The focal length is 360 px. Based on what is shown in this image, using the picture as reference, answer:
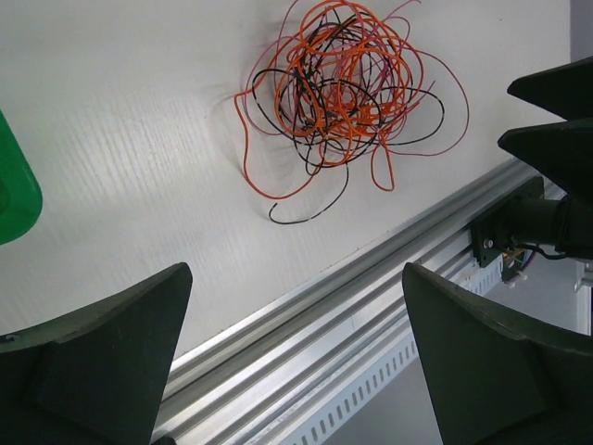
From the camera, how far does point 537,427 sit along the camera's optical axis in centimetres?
6.8

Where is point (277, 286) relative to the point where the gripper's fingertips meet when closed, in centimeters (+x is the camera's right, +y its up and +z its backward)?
(-1.6, -3.1, -15.8)

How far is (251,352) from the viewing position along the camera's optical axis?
0.987 ft

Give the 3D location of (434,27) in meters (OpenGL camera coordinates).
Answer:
(0.142, 0.211, -0.378)

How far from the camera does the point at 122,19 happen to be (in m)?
0.21

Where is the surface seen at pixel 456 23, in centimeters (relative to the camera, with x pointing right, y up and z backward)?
(17.5, 22.7, -39.9)

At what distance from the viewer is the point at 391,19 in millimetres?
342

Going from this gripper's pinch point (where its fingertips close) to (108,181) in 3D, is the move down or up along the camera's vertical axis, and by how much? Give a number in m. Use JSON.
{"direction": "up", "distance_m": 0.046}

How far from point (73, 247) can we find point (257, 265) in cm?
12.8

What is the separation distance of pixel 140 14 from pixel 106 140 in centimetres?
8.0

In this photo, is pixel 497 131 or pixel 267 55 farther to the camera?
pixel 497 131

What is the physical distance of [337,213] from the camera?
33.5 centimetres

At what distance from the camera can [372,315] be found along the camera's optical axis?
382 mm

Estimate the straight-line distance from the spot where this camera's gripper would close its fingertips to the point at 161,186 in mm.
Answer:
136

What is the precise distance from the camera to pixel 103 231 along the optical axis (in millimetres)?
225

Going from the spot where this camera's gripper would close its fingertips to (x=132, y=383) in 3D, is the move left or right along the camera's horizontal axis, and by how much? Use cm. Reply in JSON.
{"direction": "left", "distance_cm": 4.4}

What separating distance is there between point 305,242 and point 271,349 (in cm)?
9.6

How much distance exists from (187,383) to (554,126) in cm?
30.8

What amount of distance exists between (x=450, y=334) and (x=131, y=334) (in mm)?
89

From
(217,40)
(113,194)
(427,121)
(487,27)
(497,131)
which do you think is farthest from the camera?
(497,131)

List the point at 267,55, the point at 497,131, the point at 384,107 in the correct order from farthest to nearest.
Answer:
the point at 497,131
the point at 384,107
the point at 267,55

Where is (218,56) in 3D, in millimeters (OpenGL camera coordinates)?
(-56, 120, -251)

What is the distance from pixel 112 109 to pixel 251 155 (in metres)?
0.10

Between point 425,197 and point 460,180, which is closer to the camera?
point 425,197

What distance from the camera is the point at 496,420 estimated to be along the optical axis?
79 millimetres

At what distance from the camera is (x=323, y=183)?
321 mm

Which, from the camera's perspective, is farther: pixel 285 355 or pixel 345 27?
pixel 285 355
